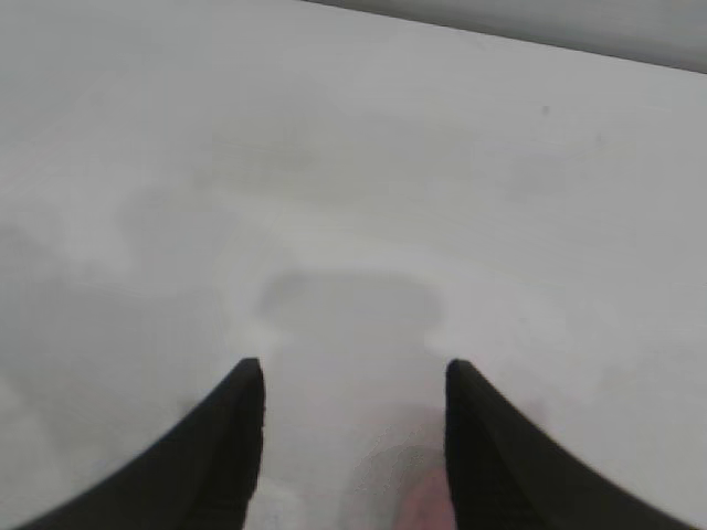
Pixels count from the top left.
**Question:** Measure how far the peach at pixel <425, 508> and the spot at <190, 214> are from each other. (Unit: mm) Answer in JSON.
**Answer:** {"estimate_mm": 172}

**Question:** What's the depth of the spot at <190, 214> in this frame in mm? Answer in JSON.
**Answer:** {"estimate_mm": 275}

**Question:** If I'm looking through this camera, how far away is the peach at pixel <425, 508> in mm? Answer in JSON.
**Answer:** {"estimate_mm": 245}

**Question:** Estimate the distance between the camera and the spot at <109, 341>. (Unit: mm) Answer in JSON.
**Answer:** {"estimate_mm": 262}

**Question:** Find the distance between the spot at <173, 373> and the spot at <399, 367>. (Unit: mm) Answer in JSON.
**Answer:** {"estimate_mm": 102}

